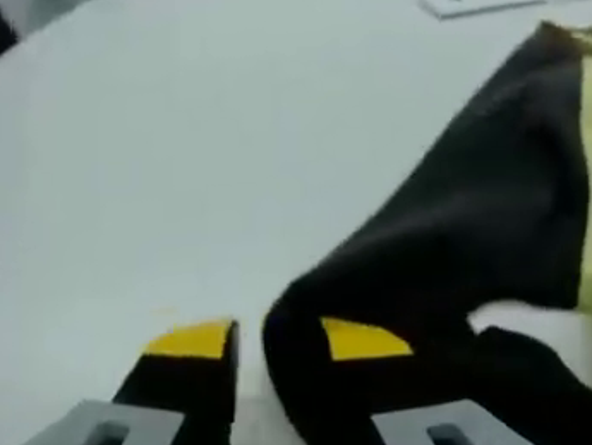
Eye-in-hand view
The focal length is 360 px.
Looking at this photo, what's the depth of the thin flat white sheet at pixel column 508, row 0? Measure in cm.
25.5 centimeters
What's the camera depth reading for the point at column 211, row 150? Measure in cm.
23.4 centimeters
Is the gap between the camera and the point at column 182, row 60 smaller than 20 centimeters? True or false?
False
how far apart the white table at pixel column 225, row 90 and the thin flat white sheet at pixel column 508, row 0
Measure in cm.
28.0 centimeters
